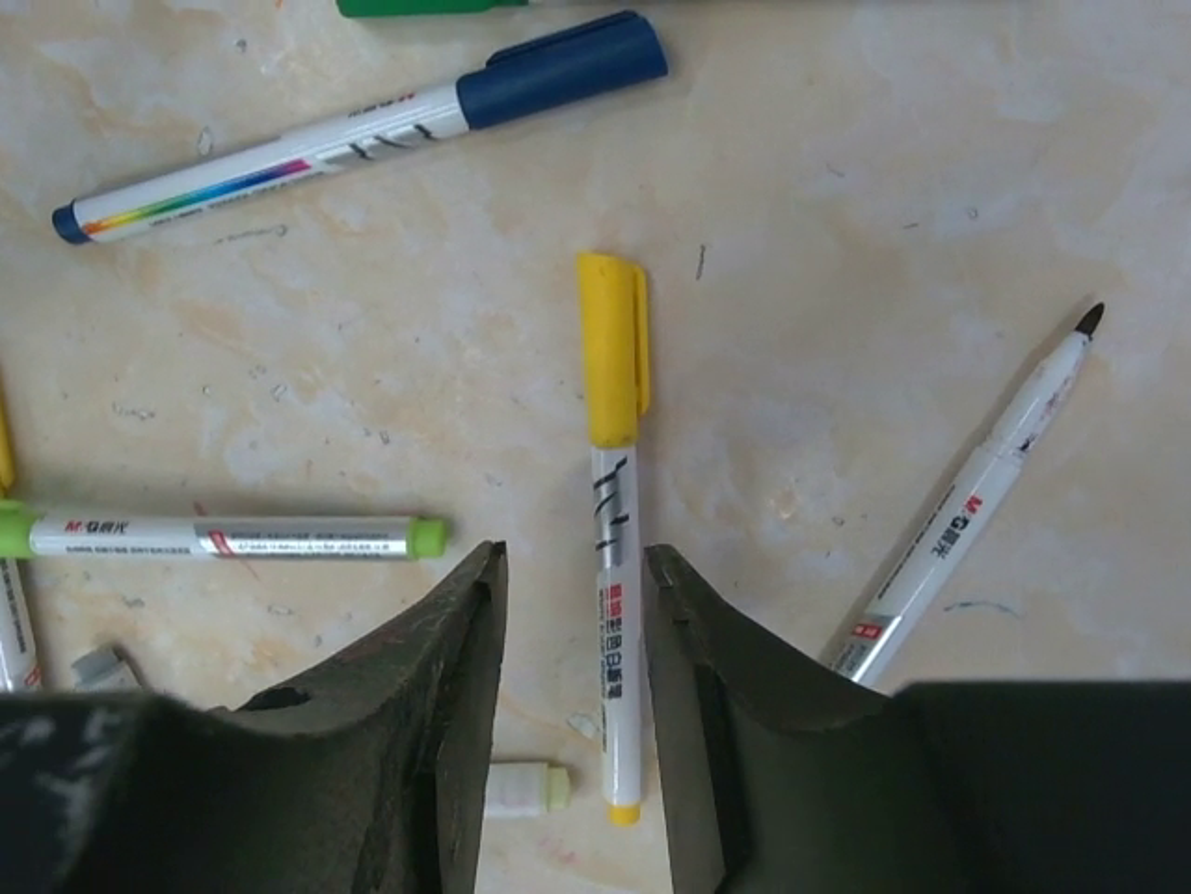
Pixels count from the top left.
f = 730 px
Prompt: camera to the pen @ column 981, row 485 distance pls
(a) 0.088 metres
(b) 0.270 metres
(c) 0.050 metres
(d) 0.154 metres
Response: (d)

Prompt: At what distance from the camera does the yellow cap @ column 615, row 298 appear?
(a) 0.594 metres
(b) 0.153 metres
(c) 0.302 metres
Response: (b)

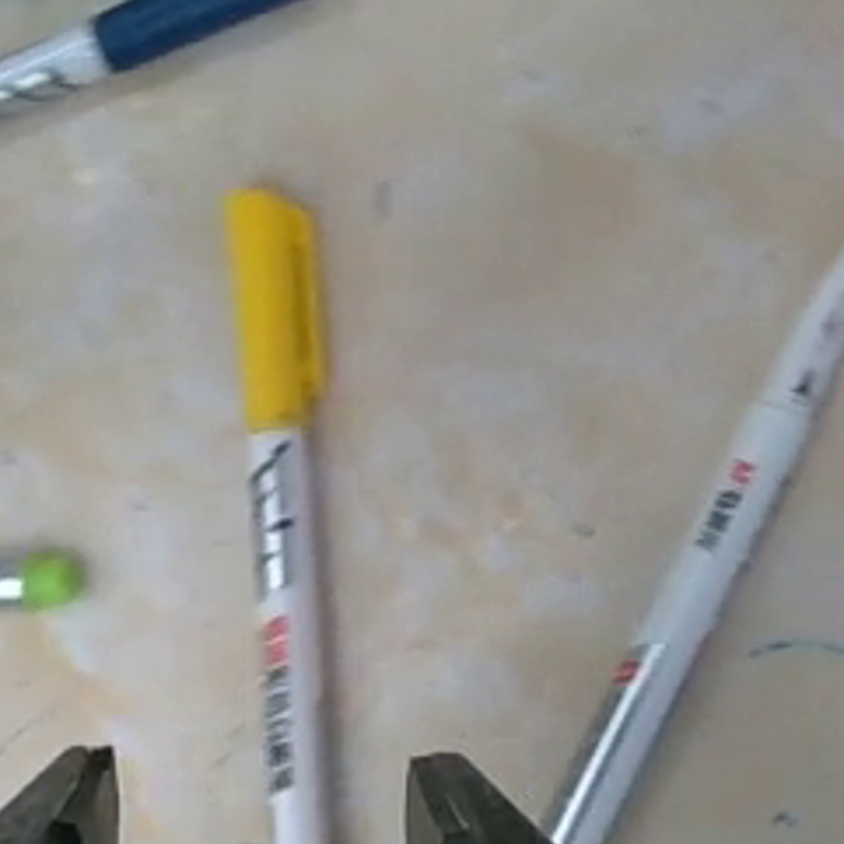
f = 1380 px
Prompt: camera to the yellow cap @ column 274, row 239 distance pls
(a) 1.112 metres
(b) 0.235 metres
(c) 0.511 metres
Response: (b)

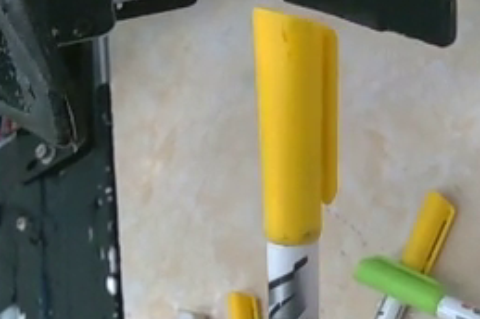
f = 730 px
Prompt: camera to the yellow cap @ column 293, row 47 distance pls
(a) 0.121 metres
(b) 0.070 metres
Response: (a)

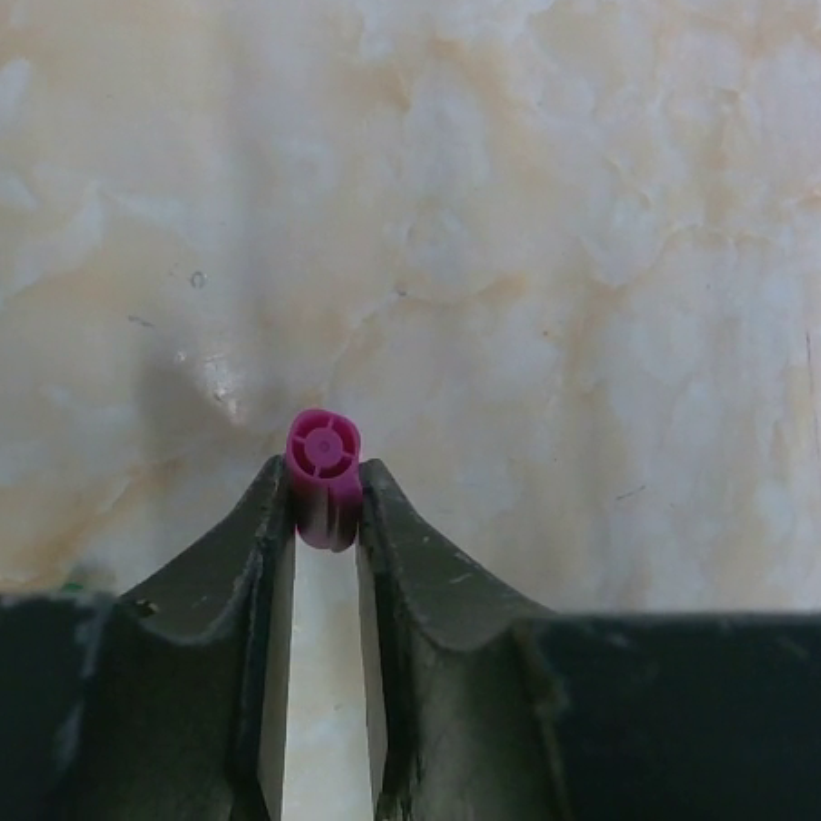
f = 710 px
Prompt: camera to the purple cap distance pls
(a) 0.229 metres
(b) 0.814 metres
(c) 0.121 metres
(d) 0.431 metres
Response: (c)

